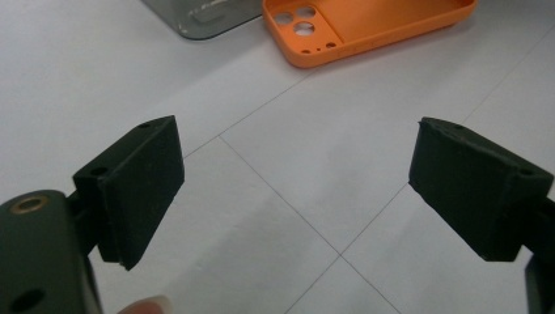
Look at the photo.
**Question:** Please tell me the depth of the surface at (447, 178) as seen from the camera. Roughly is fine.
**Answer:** From the lens, the surface at (447, 178) is about 0.08 m away.

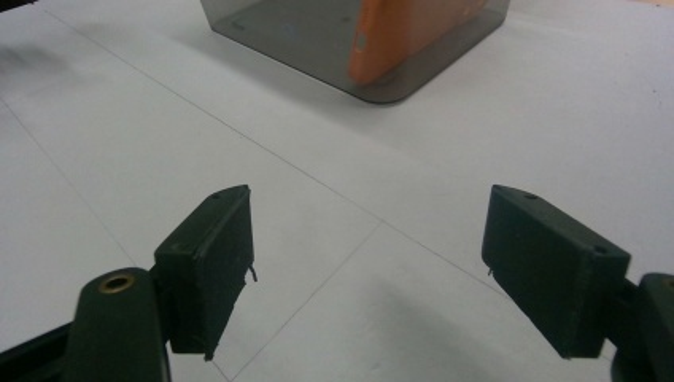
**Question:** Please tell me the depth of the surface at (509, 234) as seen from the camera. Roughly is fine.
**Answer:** From the lens, the surface at (509, 234) is about 0.09 m away.

